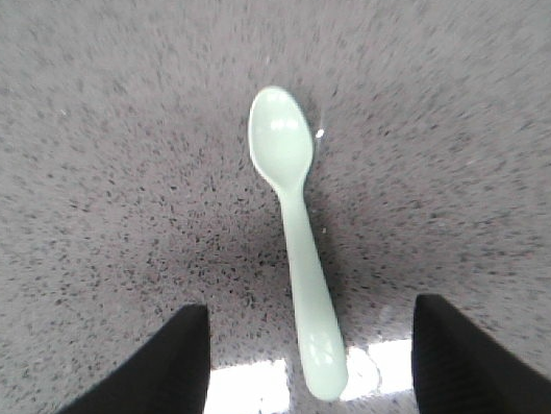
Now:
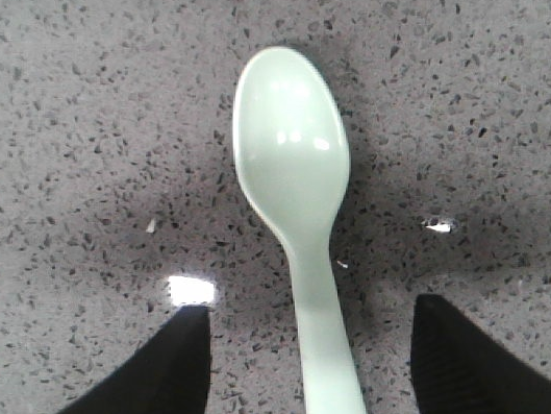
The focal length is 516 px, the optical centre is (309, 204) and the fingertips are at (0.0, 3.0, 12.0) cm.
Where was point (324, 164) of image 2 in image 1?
[298, 136]
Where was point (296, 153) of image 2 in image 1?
[281, 130]
